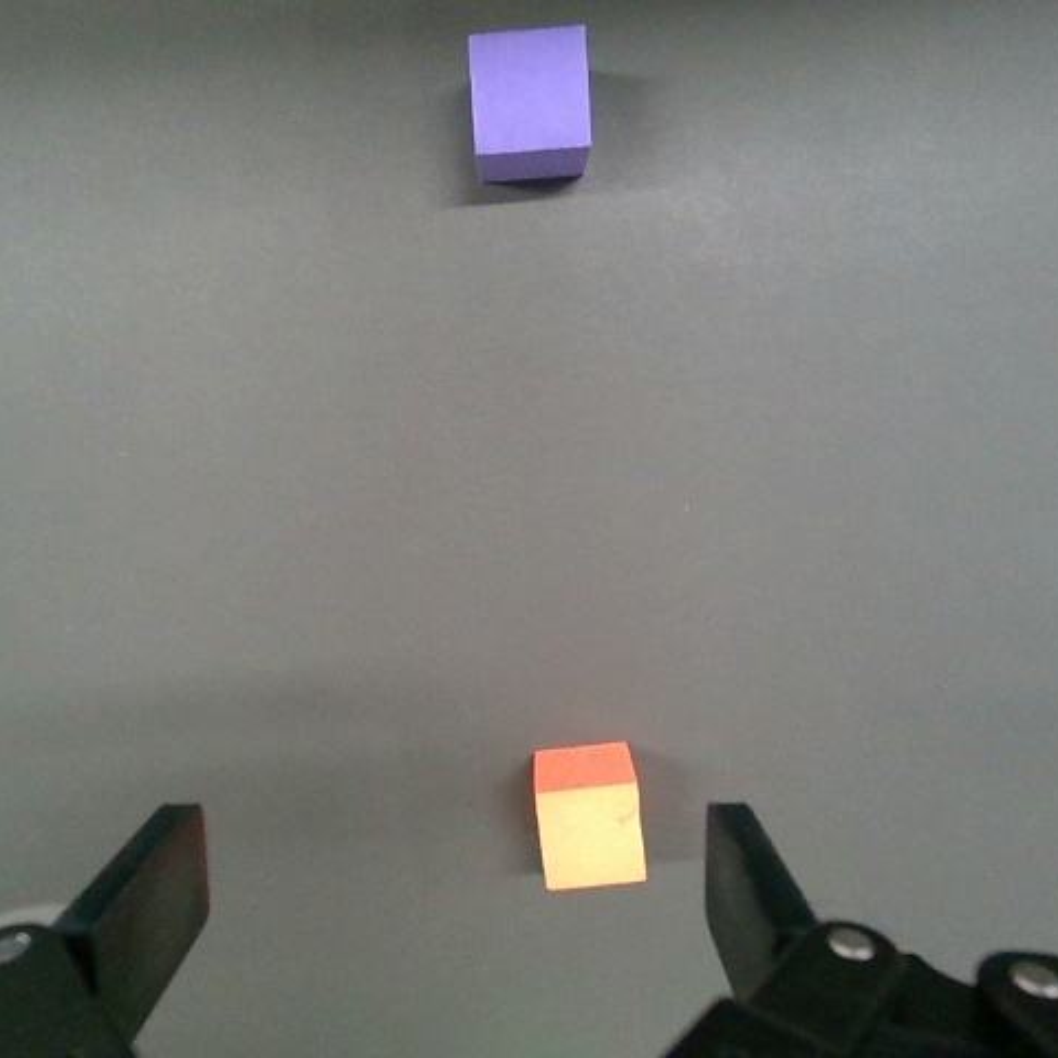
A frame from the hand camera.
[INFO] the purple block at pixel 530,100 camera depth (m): 0.441
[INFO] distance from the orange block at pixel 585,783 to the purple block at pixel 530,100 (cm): 38.3
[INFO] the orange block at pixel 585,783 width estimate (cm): 5.9
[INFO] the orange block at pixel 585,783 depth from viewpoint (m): 0.510
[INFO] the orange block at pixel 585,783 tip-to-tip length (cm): 8.3
